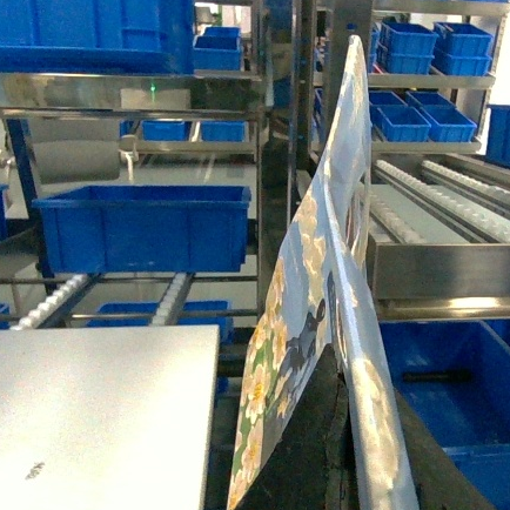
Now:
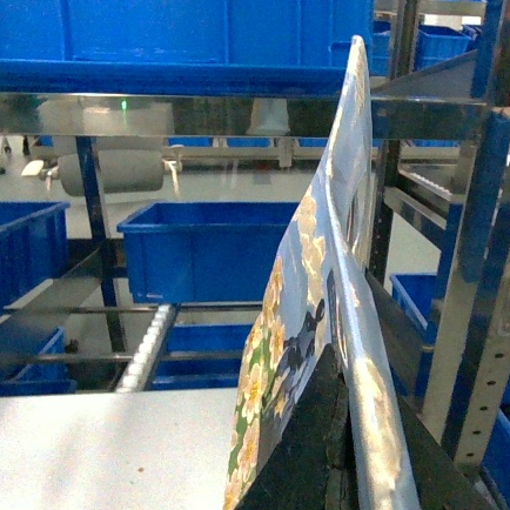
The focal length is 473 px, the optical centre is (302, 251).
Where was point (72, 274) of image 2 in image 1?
[1, 247]
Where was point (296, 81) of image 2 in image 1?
[98, 61]
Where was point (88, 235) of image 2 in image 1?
[25, 215]
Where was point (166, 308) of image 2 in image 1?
[79, 277]
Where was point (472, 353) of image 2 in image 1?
hidden
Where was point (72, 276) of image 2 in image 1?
[1, 250]
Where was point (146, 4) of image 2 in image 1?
out of view
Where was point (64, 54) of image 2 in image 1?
out of view
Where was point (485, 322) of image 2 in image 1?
hidden
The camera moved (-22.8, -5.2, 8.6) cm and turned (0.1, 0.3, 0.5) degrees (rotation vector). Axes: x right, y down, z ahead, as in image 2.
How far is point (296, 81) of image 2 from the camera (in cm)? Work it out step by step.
In image 1: (98, 61)
Lens distortion: small
With the camera's turn undone = (98, 61) rotated by (-0.1, -0.3, -0.5) degrees = (94, 63)
Shift in x = 94 - 296 = -202 px
Pixels from centre = 94 - 302 = -208 px
Depth = (focal length * move right - pixels from centre * move ahead) / shift = (473 * (-22.8) - (-208) * 8.6) / (-202) = (-10784.4 - (-1788.8)) / (-202) = -8995.6 / (-202) = 44.5 cm
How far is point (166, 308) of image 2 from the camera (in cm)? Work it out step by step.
In image 1: (79, 277)
Lens distortion: small
With the camera's turn undone = (79, 277) rotated by (-0.1, -0.3, -0.5) degrees = (76, 280)
Shift in x = 76 - 166 = -90 px
Pixels from centre = 76 - 302 = -226 px
Depth = (focal length * move right - pixels from centre * move ahead) / shift = (473 * (-22.8) - (-226) * 8.6) / (-90) = (-10784.4 - (-1943.6)) / (-90) = -8840.8 / (-90) = 98.2 cm
